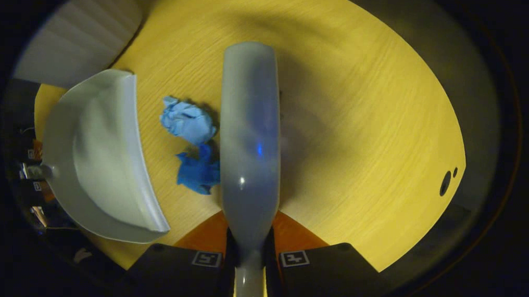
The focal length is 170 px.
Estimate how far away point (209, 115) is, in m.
0.127
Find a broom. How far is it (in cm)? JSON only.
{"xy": [249, 143], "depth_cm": 8.8}
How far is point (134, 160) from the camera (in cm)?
13.9
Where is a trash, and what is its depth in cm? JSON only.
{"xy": [198, 171], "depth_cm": 11.9}
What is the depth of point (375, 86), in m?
0.119
